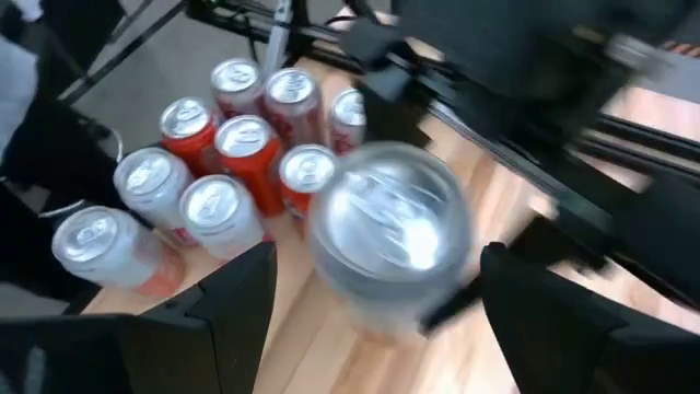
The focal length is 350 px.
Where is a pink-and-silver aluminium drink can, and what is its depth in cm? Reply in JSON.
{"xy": [292, 92], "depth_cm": 38.6}
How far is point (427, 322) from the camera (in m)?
0.154
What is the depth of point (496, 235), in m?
0.472
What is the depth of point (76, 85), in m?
1.775
